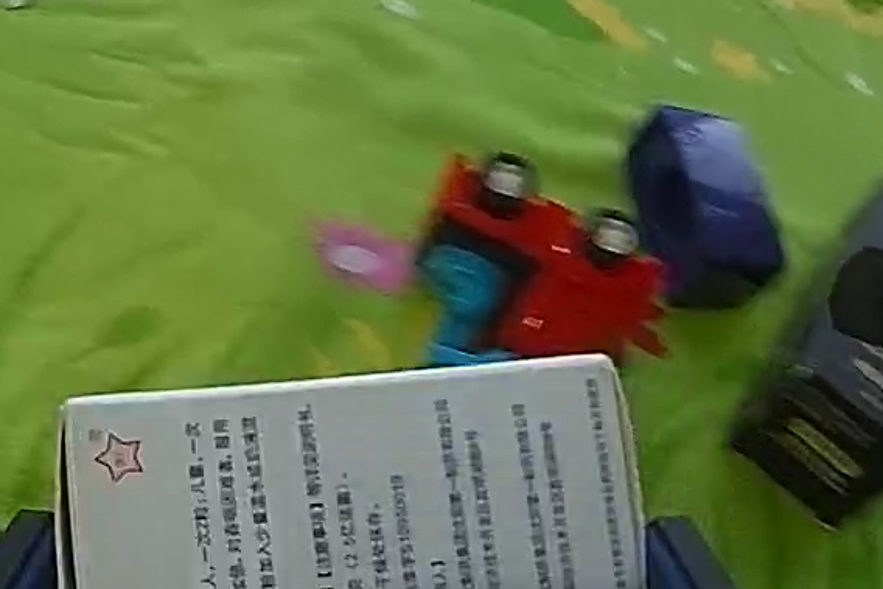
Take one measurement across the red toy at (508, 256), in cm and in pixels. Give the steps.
Actual size: about 4.8 cm
Edges: (418, 260), (642, 251)
Apparent size = sqrt((642 - 418)^2 + (260 - 251)^2) = 224 px
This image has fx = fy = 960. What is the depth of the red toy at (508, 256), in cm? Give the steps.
Distance from the camera = focal length * actual size / apparent size = 960 * 4.8 / 224 = 20.6 cm
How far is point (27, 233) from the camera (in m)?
0.208
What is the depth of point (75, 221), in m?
0.212
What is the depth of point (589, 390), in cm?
11.3
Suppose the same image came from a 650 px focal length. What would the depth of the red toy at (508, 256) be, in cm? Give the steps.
Distance from the camera = focal length * actual size / apparent size = 650 * 4.8 / 224 = 13.9 cm
